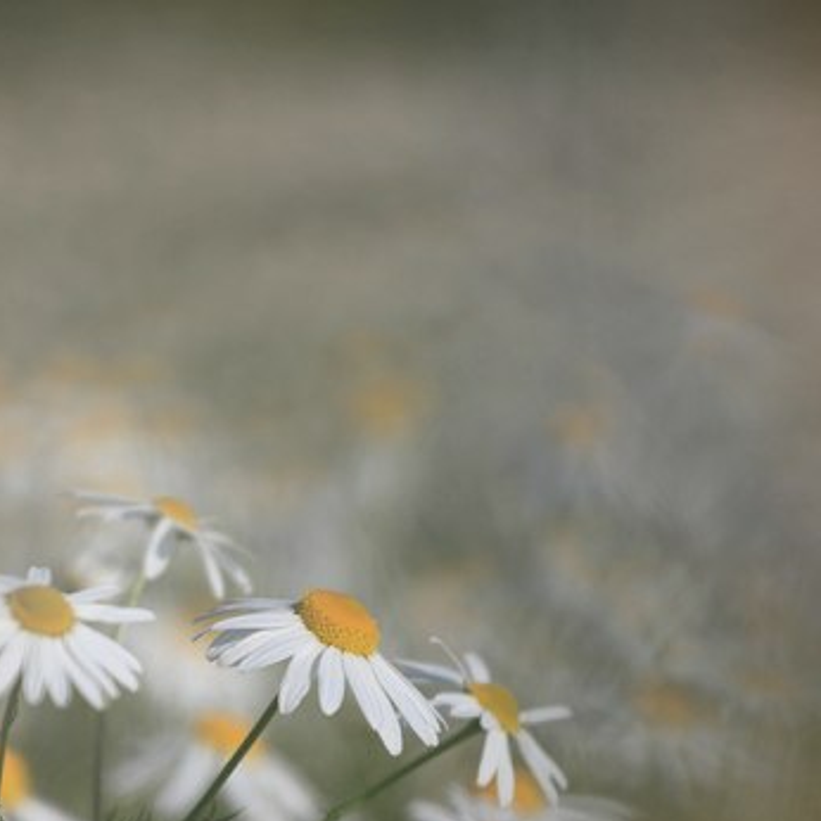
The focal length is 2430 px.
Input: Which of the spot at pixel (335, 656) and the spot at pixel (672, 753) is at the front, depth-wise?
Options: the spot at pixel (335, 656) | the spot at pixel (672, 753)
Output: the spot at pixel (335, 656)
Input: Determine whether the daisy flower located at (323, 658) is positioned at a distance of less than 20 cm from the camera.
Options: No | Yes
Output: No
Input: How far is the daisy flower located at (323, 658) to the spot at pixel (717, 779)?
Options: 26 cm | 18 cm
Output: 18 cm
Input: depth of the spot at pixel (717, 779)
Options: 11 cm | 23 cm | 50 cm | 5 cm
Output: 50 cm
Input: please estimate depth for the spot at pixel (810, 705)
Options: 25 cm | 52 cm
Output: 52 cm
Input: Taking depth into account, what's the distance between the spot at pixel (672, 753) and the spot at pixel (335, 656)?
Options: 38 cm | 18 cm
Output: 18 cm
